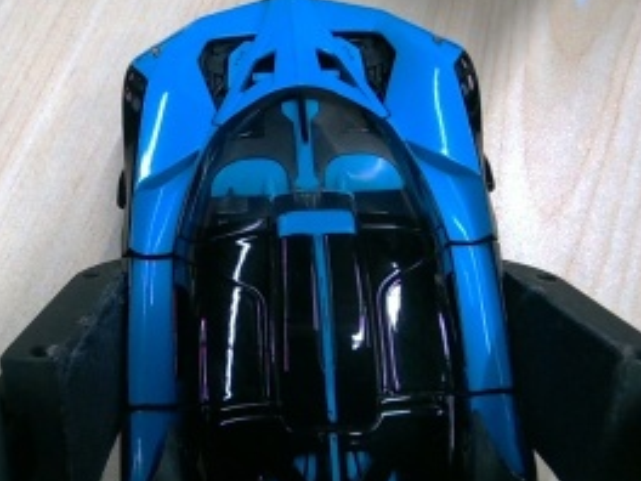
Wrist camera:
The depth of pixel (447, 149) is 88 mm.
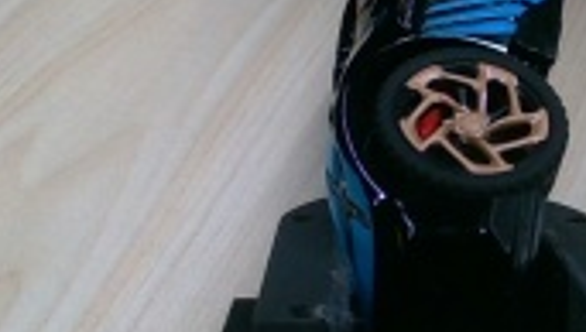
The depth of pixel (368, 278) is 79 mm.
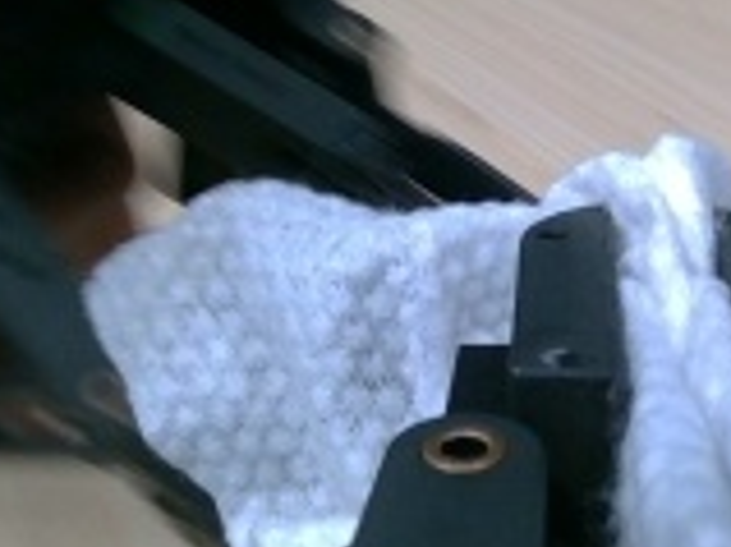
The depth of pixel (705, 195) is 110 mm.
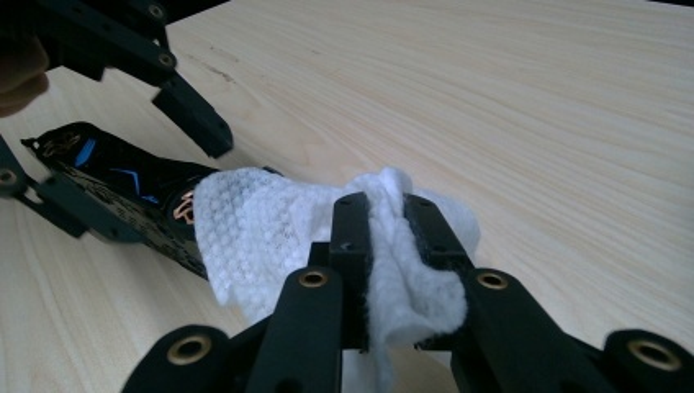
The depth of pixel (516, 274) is 163 mm.
